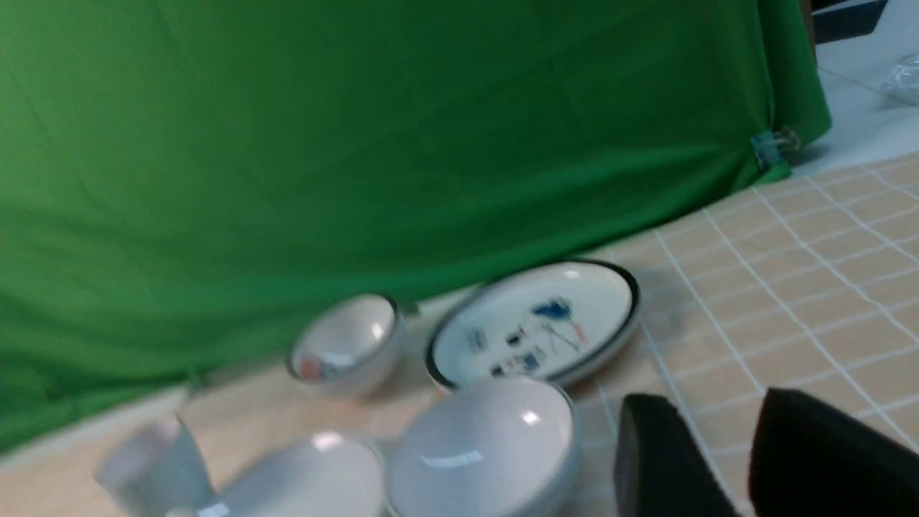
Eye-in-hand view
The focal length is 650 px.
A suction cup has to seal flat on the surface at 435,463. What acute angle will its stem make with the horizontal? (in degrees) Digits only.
45
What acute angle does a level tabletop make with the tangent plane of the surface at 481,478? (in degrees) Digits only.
17
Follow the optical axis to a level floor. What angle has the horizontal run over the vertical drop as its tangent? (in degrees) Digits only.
70
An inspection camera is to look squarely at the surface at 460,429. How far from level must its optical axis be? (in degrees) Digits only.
37
